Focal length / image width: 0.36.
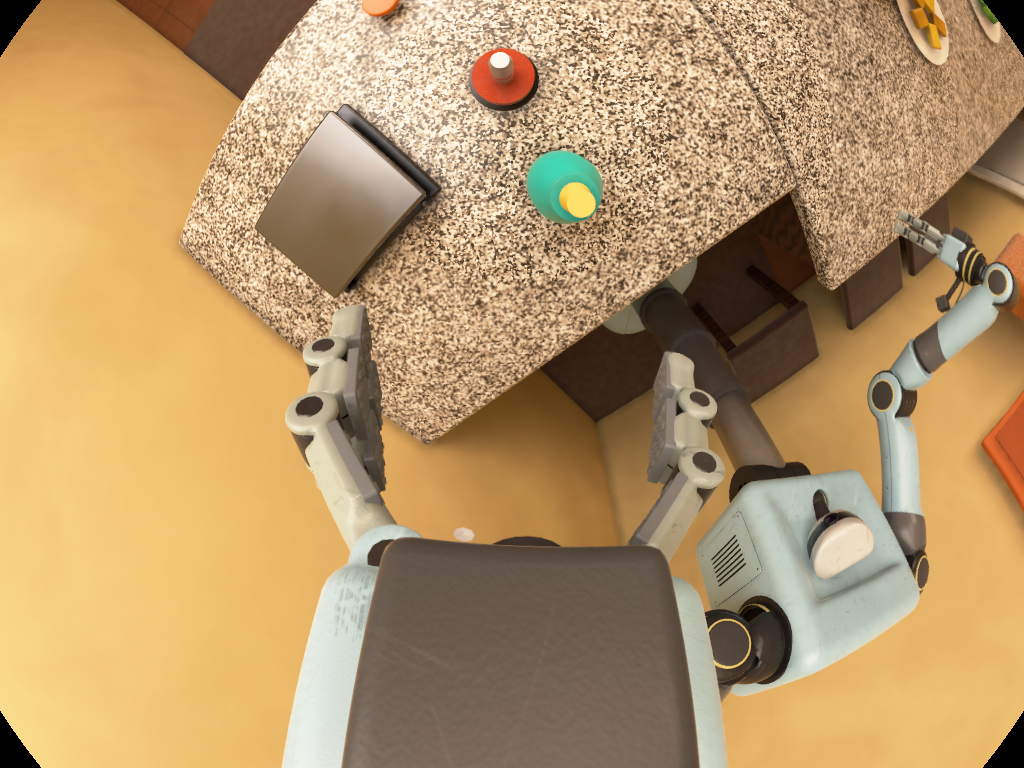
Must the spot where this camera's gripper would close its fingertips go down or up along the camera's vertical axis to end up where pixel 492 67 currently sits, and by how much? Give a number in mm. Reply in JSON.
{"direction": "up", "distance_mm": 364}

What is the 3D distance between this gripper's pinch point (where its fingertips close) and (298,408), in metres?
0.09

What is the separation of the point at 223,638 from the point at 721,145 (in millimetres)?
1131

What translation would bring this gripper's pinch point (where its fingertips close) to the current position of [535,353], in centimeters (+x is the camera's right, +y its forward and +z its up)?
(4.7, 61.3, 5.4)

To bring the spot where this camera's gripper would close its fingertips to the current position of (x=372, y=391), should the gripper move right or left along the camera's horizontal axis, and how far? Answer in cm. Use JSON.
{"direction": "left", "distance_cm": 5.5}

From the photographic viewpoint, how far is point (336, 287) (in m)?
0.59

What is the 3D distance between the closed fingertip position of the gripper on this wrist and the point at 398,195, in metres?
0.48

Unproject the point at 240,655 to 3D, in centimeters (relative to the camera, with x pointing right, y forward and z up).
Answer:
(-40.0, 32.5, -40.0)

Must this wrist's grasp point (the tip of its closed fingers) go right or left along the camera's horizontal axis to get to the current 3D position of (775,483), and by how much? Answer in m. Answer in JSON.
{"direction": "right", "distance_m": 0.384}

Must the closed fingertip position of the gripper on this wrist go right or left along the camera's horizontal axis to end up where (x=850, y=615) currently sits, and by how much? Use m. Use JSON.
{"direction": "right", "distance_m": 0.416}

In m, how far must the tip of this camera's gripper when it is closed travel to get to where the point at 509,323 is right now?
0.58

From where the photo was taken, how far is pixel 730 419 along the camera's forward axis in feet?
2.12

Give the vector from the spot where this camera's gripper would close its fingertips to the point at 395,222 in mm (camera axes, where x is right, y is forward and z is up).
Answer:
(-186, 375, 245)

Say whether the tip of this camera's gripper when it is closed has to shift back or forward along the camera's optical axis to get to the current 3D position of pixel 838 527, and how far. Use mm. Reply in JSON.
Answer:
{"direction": "forward", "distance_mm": 169}

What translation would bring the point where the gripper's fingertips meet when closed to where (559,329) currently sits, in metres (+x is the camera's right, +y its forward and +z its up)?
(0.093, 0.577, 0.099)

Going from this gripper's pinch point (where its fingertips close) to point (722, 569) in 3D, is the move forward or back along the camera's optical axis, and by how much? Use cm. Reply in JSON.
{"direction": "forward", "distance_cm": 29.8}

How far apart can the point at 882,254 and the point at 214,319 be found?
90.19 inches

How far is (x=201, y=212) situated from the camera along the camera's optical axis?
526 mm

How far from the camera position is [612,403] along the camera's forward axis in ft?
6.70

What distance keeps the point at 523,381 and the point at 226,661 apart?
1.48m
